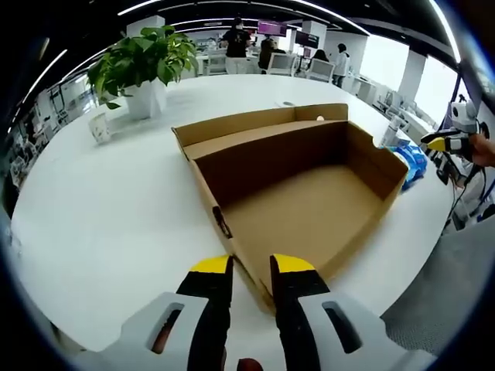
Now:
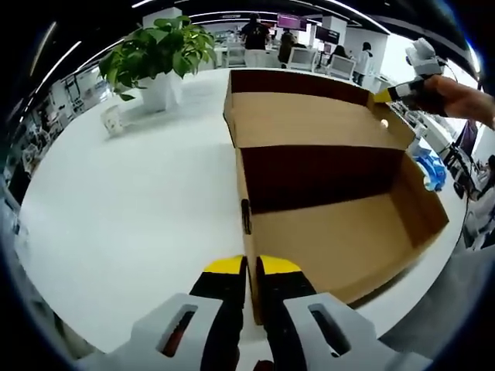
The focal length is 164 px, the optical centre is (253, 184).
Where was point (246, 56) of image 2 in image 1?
[227, 64]
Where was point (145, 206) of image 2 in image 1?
[135, 206]
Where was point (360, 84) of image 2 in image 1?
[339, 86]
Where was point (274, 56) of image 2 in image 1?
[254, 63]
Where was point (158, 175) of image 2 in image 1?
[146, 177]
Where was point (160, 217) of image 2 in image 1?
[149, 215]
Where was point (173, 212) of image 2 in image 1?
[162, 209]
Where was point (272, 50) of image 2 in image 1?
[253, 57]
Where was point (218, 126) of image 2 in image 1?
hidden
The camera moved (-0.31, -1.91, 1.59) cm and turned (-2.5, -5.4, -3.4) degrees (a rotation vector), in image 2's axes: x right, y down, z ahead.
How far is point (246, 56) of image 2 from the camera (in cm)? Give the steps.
Match in image 1: (227, 64)
Lens distortion: too large to triangulate
Estimated depth: about 215.0 cm
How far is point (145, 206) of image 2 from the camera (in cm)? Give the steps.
Match in image 1: (135, 206)
Lens distortion: too large to triangulate
Estimated depth: about 20.9 cm
